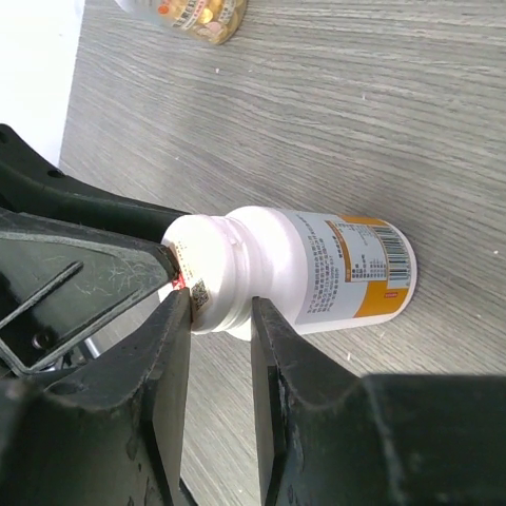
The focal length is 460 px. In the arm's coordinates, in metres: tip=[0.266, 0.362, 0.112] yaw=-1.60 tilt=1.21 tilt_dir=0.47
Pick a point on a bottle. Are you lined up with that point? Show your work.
Bottle: pixel (326, 264)
Where the gripper would land, going straight down: (219, 306)
Gap right in the image: about 0.017 m
Gap up in the image: about 0.014 m
Image right, in the arm's axes = (cos(yaw), sin(yaw)) = (cos(-1.60), sin(-1.60)) = (-0.029, -1.000)
Image up, in the arm's axes = (-sin(yaw), cos(yaw)) = (1.000, -0.029)
Move = gap right * image right + gap up * image up = 0.017 * (-0.029, -1.000) + 0.014 * (1.000, -0.029) = (0.014, -0.017) m
Goal = tip + move = (0.266, 0.362) + (0.014, -0.017) = (0.280, 0.345) m
Distance to move = sqrt(0.014^2 + (-0.017)^2) = 0.022 m
Lined up (within 0.02 m)? 0.022 >= 0.02, so no
